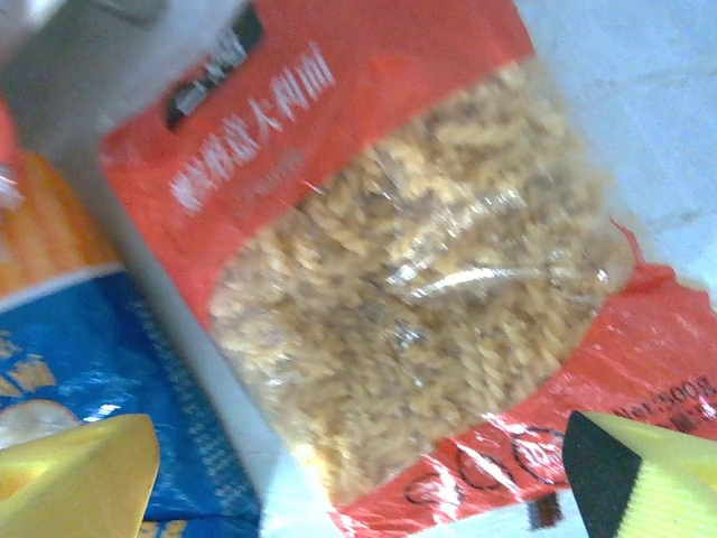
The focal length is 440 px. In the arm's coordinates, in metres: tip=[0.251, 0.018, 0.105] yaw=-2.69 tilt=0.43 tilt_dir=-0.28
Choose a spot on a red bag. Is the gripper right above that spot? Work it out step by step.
Red bag: at (415, 258)
Where the gripper would land: (415, 346)
Error right in the picture ≈ 0.000 m
Error up in the picture ≈ 0.030 m
Picture right, in the arm's axes = (cos(yaw), sin(yaw)) = (cos(-2.69), sin(-2.69)) = (-0.900, -0.436)
Picture up, in the arm's axes = (-sin(yaw), cos(yaw)) = (0.436, -0.900)
Move = error right · picture right + error up · picture up = 0.000 · (-0.900, -0.436) + 0.030 · (0.436, -0.900) = (0.013, -0.027) m
New position = tip + move = (0.251, 0.018) + (0.013, -0.027) = (0.264, -0.009) m
Length of the move = √(0.013² + (-0.027)²) = 0.030 m
Lined up (within 0.02 m)? 0.030 ≥ 0.02, so no
